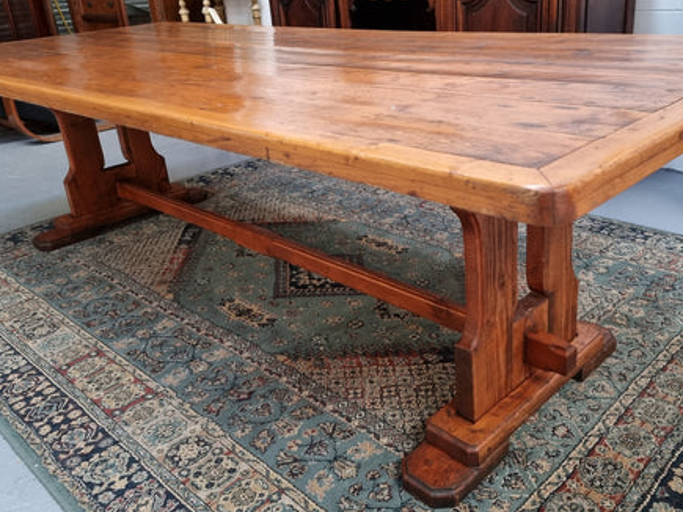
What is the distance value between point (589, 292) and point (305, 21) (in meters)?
2.60

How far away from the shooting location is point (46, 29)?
617 cm

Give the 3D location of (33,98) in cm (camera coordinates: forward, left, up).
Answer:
(181, 81, 42)

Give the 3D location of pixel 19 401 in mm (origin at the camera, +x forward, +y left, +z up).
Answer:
(1679, 786, -356)

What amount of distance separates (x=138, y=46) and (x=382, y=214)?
1.10 metres

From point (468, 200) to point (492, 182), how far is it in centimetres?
5

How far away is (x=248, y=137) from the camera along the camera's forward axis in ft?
3.80

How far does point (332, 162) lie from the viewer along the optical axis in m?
1.03

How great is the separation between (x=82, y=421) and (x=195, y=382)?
27 cm

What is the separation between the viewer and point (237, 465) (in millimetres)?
1378

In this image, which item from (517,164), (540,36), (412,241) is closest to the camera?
(517,164)

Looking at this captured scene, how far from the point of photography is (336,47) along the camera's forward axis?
2.09m

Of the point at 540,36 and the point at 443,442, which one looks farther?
the point at 540,36

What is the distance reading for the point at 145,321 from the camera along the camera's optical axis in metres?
2.01

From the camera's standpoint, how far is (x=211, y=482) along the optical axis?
1341 millimetres

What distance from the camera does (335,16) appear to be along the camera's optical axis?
12.0ft

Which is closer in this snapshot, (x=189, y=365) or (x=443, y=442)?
(x=443, y=442)

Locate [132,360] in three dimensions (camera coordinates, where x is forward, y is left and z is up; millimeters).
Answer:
(1805, 553, -277)

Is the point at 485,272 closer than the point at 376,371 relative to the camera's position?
Yes

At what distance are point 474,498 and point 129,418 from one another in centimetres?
81

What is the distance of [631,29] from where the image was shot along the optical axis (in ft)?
9.60

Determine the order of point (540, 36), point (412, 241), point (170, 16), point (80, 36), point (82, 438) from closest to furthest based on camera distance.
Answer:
point (82, 438) → point (540, 36) → point (412, 241) → point (80, 36) → point (170, 16)

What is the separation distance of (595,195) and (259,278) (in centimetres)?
152
